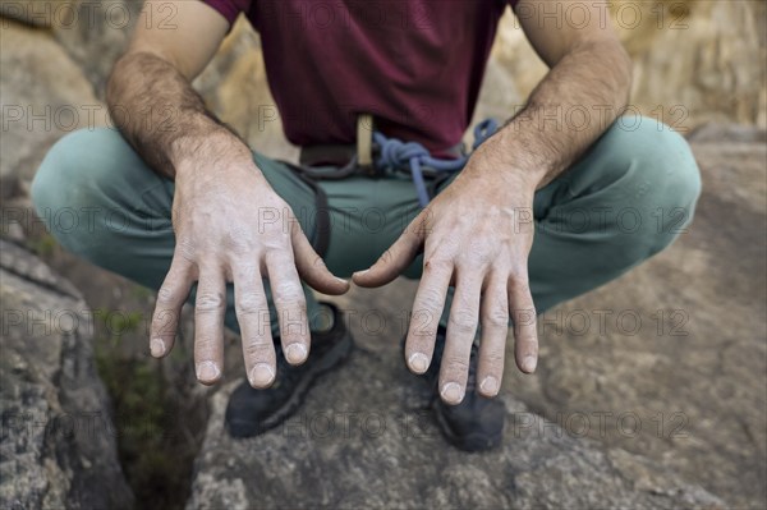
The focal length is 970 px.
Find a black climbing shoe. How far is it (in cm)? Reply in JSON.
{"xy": [286, 382], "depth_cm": 113.4}
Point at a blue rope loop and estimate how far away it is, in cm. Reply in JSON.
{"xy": [423, 157], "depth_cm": 114.4}
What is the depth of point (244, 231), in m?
0.900
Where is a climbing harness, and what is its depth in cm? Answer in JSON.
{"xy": [377, 165], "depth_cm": 119.1}
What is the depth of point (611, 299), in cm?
149.0
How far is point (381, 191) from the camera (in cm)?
119.4
